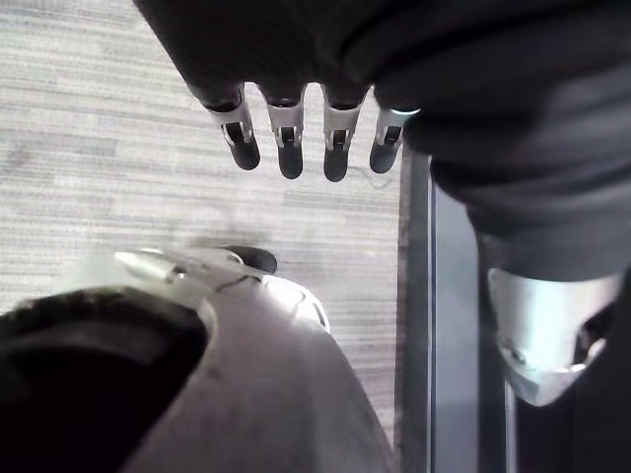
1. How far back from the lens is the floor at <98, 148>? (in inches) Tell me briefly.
That's 20.3 inches.
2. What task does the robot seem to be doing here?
No clear task is visible, as the robot's hand just seems to be open and holding nothing.
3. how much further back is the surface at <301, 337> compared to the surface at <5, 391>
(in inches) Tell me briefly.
It's 2.5 inches deeper.
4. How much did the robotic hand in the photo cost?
The photo can't show what the hand cost.
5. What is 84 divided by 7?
84 divided by 7 is 12.
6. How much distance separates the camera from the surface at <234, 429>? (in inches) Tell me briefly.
Roughly 3.7 inches.
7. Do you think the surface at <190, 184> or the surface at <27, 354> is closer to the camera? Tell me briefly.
Should be the surface at <27, 354>.
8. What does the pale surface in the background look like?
Light grey with fine streaks
